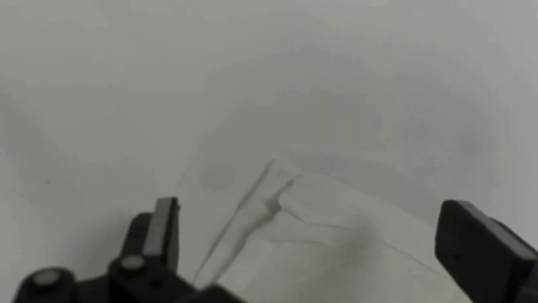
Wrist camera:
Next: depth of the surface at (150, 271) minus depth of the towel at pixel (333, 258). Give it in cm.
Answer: around -9.2 cm
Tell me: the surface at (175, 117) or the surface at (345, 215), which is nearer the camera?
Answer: the surface at (175, 117)
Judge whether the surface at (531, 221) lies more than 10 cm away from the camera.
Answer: yes
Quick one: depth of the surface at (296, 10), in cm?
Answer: around 17.4 cm
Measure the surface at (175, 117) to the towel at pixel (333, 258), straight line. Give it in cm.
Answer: around 8.9 cm
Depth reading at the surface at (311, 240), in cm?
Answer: around 19.6 cm
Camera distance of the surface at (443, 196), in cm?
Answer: around 21.0 cm
